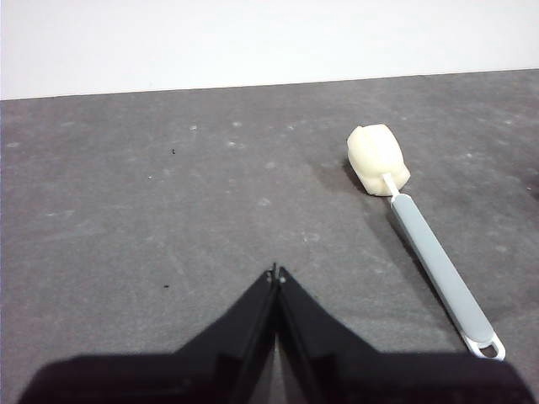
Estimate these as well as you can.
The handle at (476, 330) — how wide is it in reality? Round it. 2 cm
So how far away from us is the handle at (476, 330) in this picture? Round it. 25 cm
